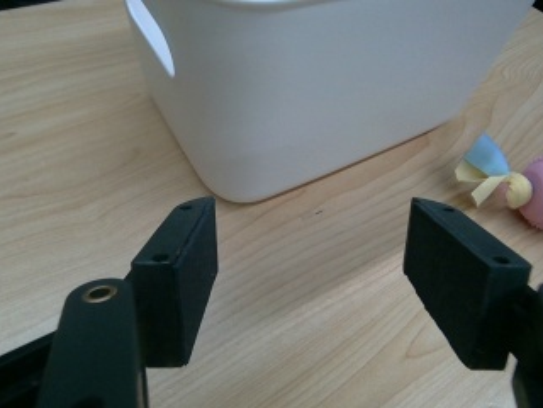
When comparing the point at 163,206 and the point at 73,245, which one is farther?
the point at 163,206

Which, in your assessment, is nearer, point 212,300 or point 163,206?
point 212,300

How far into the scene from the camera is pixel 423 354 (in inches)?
8.39

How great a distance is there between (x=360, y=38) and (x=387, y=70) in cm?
4.0

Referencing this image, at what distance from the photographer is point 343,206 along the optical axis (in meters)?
0.269

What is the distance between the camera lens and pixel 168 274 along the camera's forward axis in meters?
0.069

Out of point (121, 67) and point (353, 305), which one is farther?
point (121, 67)

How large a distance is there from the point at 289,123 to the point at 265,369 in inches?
5.32

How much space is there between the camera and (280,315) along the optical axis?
21.9cm

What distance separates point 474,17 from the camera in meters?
0.208

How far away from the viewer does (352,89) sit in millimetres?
202

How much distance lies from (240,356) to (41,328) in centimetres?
11.0

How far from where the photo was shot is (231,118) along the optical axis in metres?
0.184

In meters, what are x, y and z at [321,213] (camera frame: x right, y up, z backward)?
(0.036, -0.007, -0.264)

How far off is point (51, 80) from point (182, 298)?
321mm

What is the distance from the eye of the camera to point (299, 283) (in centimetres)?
23.2

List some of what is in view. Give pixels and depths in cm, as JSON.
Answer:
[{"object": "bin", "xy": [324, 84], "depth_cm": 18.6}]

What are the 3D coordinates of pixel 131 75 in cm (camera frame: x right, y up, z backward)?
(-12.5, 11.4, -32.8)
